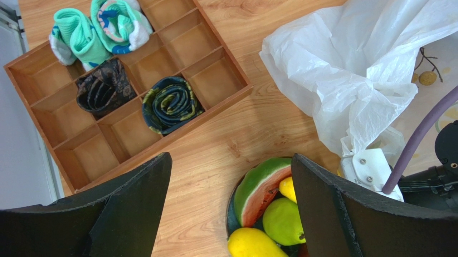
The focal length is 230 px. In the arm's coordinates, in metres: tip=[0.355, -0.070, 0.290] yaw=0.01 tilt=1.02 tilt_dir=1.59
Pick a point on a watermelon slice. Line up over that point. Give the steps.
Watermelon slice: at (258, 187)
Going straight down, the gripper lands at: (234, 163)
Gap right in the image ≈ 0.037 m
Gap up in the image ≈ -0.037 m
Image right, in the arm's axes = (cos(yaw), sin(yaw)) = (cos(0.01), sin(0.01)) = (1.000, 0.010)
Image up, in the arm's axes = (-sin(yaw), cos(yaw)) = (-0.010, 1.000)
Move = gap right * image right + gap up * image up = 0.037 * (1.000, 0.010) + (-0.037) * (-0.010, 1.000) = (0.037, -0.037) m
Target = tip + move = (0.355, -0.070) + (0.037, -0.037) = (0.392, -0.107) m
Distance to move = sqrt(0.037^2 + (-0.037)^2) = 0.052 m
Lined up already (within 0.02 m)? 0.052 >= 0.02, so no
